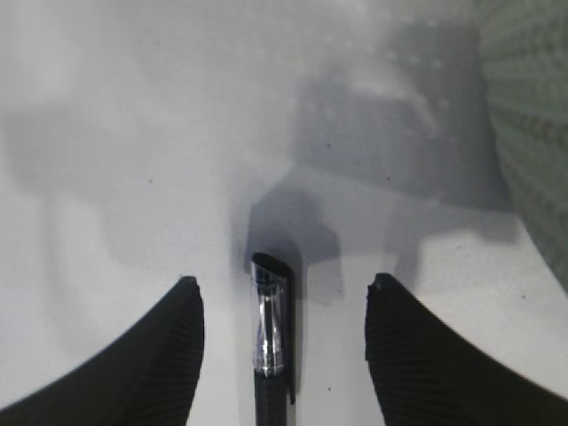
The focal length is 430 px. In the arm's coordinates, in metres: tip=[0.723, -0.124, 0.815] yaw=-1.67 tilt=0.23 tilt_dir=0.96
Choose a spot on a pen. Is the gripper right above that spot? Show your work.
Pen: pixel (271, 274)
Going straight down, the gripper lands at: (287, 269)
Offset right in the picture ≈ -0.005 m
Offset up in the picture ≈ 0.000 m
Picture right, in the arm's axes = (cos(yaw), sin(yaw)) = (cos(-1.67), sin(-1.67)) = (-0.099, -0.995)
Picture up, in the arm's axes = (-sin(yaw), cos(yaw)) = (0.995, -0.099)
Move = offset right · picture right + offset up · picture up = -0.005 · (-0.099, -0.995) + 0.000 · (0.995, -0.099) = (0.000, 0.005) m
Target = tip + move = (0.723, -0.124) + (0.000, 0.005) = (0.723, -0.119) m
Length of the move = √(0.000² + 0.005²) = 0.005 m
Lined up (within 0.02 m)? 0.005 < 0.02, so yes
